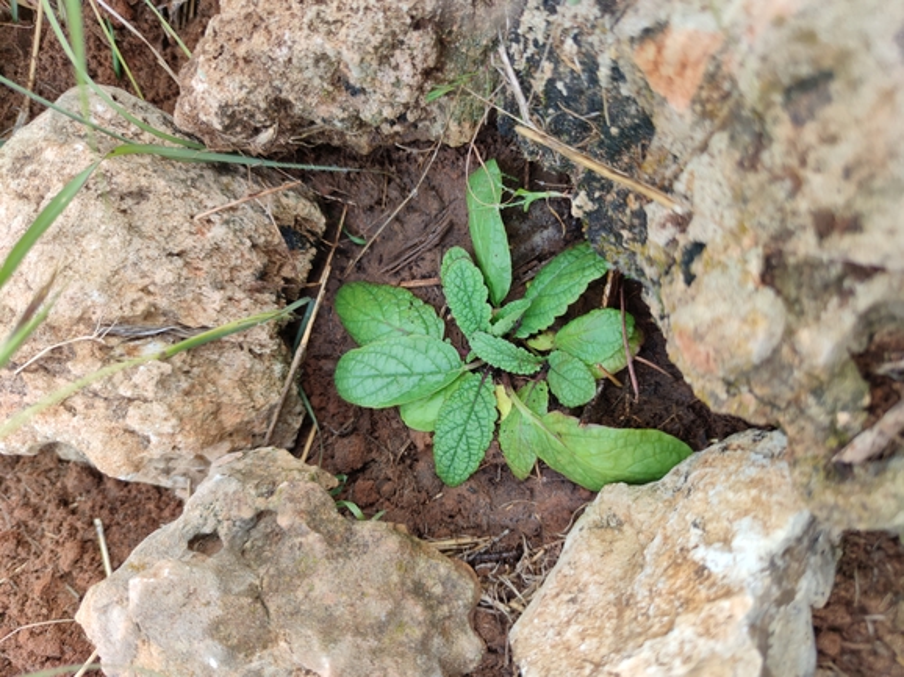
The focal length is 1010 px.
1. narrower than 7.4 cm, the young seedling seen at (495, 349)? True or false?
false
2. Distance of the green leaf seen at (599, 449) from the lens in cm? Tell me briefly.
33.6 cm from the camera.
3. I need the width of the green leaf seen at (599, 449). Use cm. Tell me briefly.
About 2.1 cm across.
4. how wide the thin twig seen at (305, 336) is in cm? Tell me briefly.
Maybe 0.2 cm.
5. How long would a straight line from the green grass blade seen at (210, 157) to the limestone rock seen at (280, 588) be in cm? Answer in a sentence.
It's about 14.3 cm.
